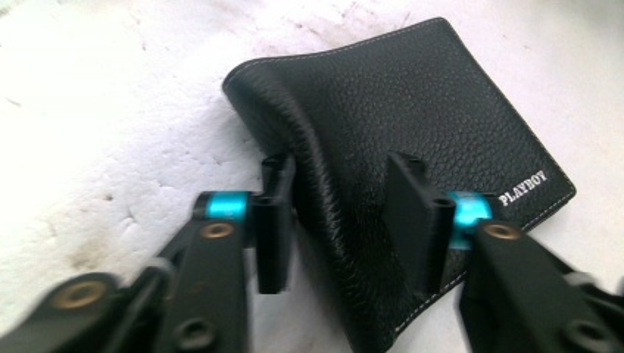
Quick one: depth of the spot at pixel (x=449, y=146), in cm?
12.0 centimeters
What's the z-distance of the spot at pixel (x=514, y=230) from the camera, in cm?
6.9 centimeters
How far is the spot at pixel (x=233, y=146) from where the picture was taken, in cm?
11.7 centimeters
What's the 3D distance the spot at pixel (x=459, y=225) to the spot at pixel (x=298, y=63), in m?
0.078 meters
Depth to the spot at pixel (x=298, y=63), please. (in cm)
11.6 centimeters
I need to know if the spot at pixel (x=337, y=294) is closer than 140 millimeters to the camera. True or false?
true
